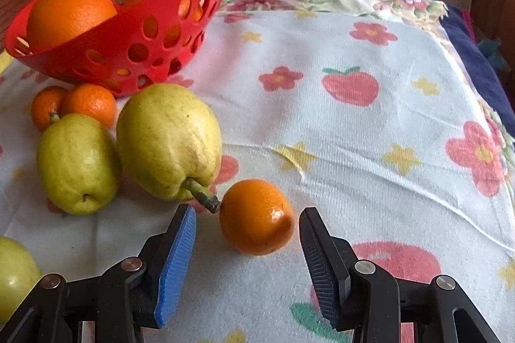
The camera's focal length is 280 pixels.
Prompt: Please work out how wide the small orange is. (in cm)
Response: Just about 3.4 cm.

Prompt: between the red basket and the big yellow pear which is further from camera
Response: the red basket

Prompt: Estimate the camera's range to the small orange. (in cm)
Response: Somewhere near 11.8 cm.

